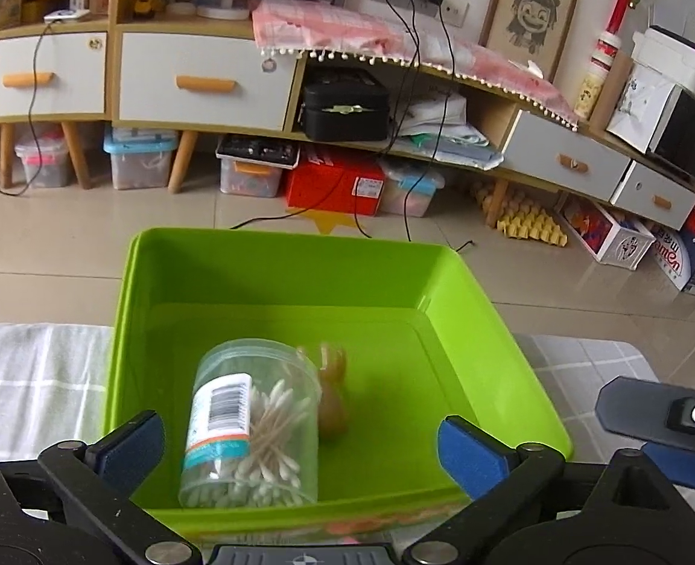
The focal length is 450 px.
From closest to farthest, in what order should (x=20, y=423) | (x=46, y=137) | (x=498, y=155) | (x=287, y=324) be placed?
(x=20, y=423) → (x=287, y=324) → (x=46, y=137) → (x=498, y=155)

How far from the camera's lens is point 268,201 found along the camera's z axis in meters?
1.085

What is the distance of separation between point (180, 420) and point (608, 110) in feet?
5.023

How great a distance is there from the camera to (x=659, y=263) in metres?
1.572

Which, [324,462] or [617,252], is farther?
[617,252]

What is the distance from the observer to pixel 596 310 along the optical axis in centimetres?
116.9

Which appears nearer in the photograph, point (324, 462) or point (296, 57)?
point (324, 462)

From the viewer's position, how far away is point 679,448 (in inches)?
3.67

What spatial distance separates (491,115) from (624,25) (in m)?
0.697

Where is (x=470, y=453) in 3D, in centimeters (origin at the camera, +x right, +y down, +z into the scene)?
(3.5, 4.6, 11.5)

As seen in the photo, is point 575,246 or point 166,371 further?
point 575,246

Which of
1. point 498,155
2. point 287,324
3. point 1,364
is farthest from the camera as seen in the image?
point 498,155

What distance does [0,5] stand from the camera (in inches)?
23.20

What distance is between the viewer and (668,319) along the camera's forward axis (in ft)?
4.312

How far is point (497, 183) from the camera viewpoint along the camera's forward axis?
120.0 cm

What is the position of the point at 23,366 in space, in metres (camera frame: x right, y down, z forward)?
(-0.215, 0.053, 0.241)

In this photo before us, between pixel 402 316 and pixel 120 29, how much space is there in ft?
2.575

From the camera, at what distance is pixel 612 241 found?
134.0 cm

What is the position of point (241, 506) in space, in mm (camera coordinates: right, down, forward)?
(-42, 91, 164)

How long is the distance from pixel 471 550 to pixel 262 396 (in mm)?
159

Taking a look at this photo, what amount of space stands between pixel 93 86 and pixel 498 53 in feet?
3.434

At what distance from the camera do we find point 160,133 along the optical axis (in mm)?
930

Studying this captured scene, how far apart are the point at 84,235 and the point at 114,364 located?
78.0cm
